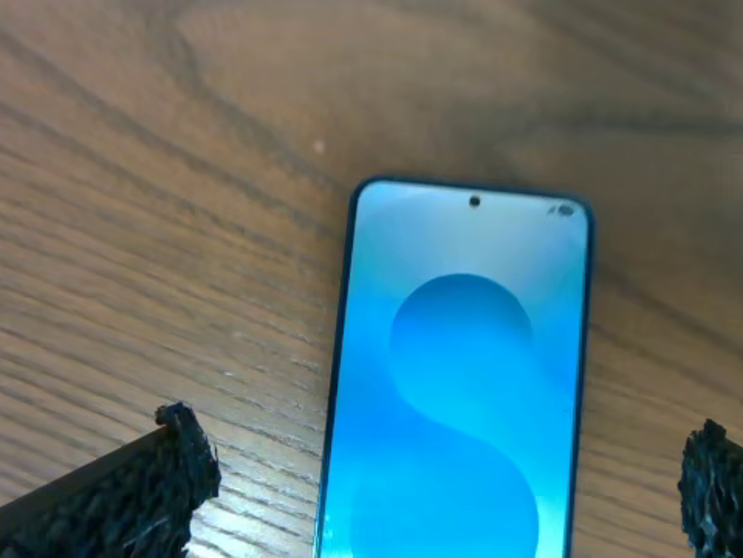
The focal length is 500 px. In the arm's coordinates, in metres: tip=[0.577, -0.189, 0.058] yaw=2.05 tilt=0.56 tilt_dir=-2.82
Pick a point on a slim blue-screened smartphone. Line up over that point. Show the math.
Slim blue-screened smartphone: pixel (454, 423)
Going straight down, the gripper lands at: (425, 412)
Offset right in the image ≈ 0.008 m
Offset up in the image ≈ -0.003 m
Image right, in the arm's axes = (cos(yaw), sin(yaw)) = (cos(2.05), sin(2.05)) = (-0.461, 0.887)
Image up, in the arm's axes = (-sin(yaw), cos(yaw)) = (-0.887, -0.461)
Move = offset right × image right + offset up × image up = 0.008 × (-0.461, 0.887) + (-0.003) × (-0.887, -0.461) = (-0.001, 0.008) m
Target = tip + move = (0.577, -0.189) + (-0.001, 0.008) = (0.576, -0.181) m
Distance to move = √((-0.001)² + 0.008²) = 0.008 m
Already lined up (within 0.02 m)? 0.008 < 0.02, so yes
